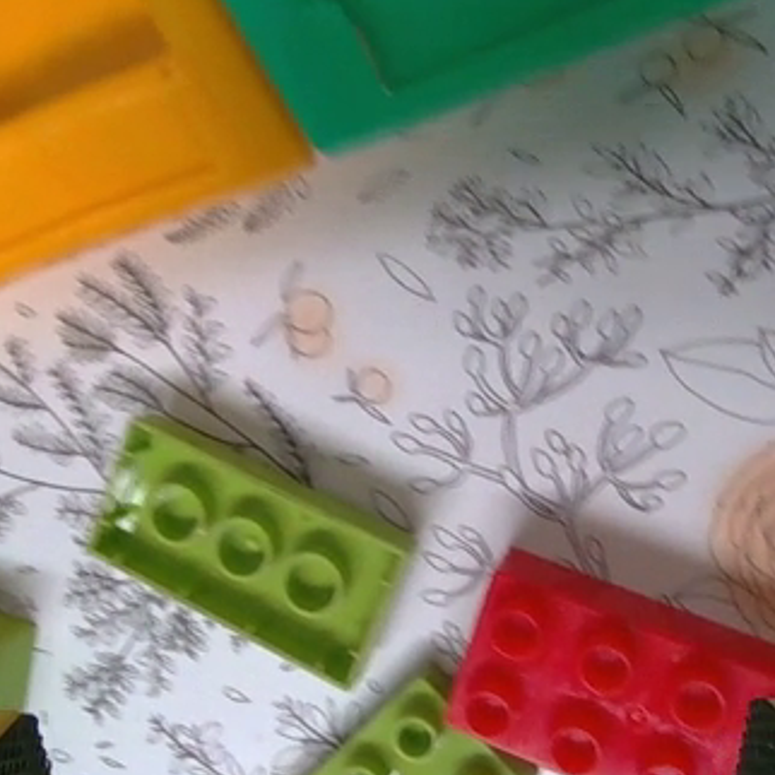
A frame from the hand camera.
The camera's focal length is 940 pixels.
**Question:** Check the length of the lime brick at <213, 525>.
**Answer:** Somewhere around 6.4 cm.

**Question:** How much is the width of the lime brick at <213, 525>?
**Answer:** roughly 3.3 cm

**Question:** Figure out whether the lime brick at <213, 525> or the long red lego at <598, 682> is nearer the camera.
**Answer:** The nearer one is the long red lego.

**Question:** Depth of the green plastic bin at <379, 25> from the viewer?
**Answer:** Maybe 14.2 cm.

